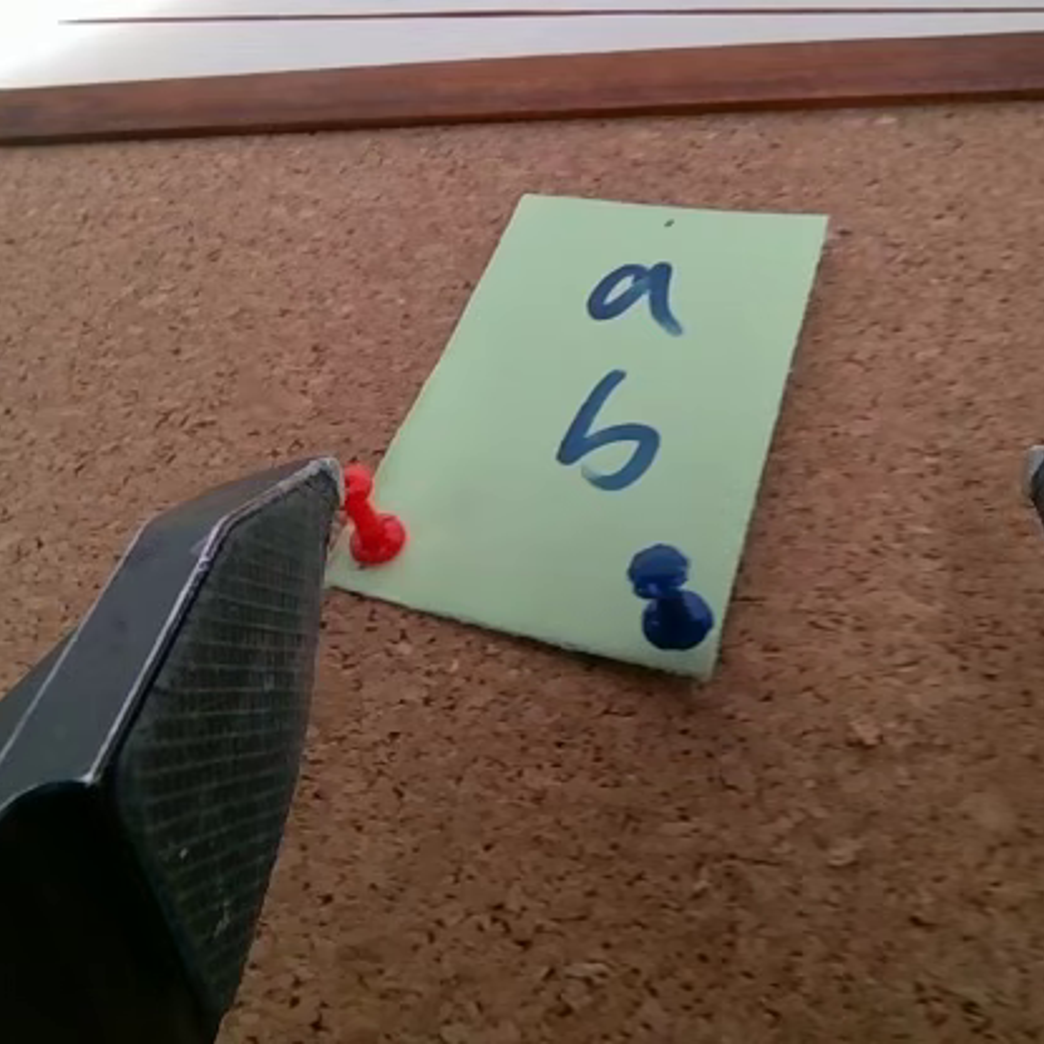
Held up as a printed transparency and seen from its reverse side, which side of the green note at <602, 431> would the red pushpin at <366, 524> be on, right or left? Right
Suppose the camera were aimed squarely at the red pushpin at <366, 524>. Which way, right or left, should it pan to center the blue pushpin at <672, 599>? Right
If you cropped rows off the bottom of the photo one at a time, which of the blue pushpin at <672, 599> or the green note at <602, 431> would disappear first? The blue pushpin
